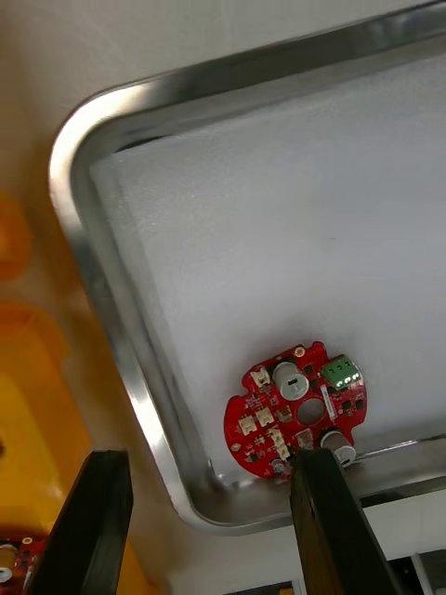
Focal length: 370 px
**Question:** How far into the scene is point (32, 559), counting from the camera?
[1] 15.5 cm [2] 24.4 cm [3] 6.2 cm [4] 9.8 cm
**Answer:** 2

**Question:** What is the depth separation between point (256, 26) and point (284, 356), the farther of the two?
[1] 1.2 cm [2] 2.4 cm [3] 4.8 cm [4] 9.5 cm
**Answer:** 3

**Question:** Give the 3D distance separating point (81, 410) and point (32, 559).
[1] 12.0 cm [2] 18.2 cm
**Answer:** 1

**Question:** Tell me how far it is between point (201, 101) and point (374, 186).
[1] 5.1 cm [2] 2.7 cm [3] 9.8 cm
**Answer:** 3

**Question:** How far back from the lens is point (239, 592)?
[1] 30.0 cm [2] 18.4 cm
**Answer:** 1

